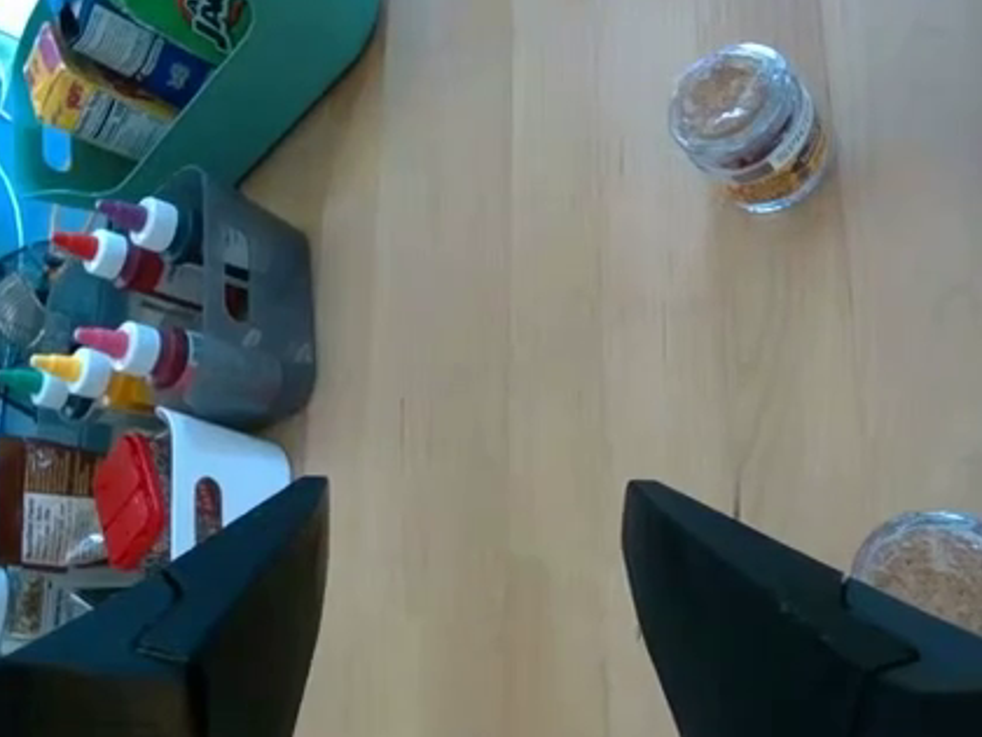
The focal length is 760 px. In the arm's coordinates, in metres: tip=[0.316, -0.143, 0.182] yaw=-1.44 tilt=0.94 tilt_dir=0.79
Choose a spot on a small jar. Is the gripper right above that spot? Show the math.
Small jar: at (948, 572)
Spot straight below the gripper: (812, 589)
Gap right in the image ≈ 0.044 m
Gap up in the image ≈ -0.003 m
Image right, in the arm's axes = (cos(yaw), sin(yaw)) = (cos(-1.44), sin(-1.44)) = (0.130, -0.991)
Image up, in the arm's axes = (-sin(yaw), cos(yaw)) = (0.991, 0.130)
Move = gap right × image right + gap up × image up = 0.044 × (0.130, -0.991) + (-0.003) × (0.991, 0.130) = (0.003, -0.044) m
Target = tip + move = (0.316, -0.143) + (0.003, -0.044) = (0.319, -0.187) m
Length of the move = √(0.003² + (-0.044)²) = 0.044 m
Lined up (within 0.02 m)? 0.044 ≥ 0.02, so no
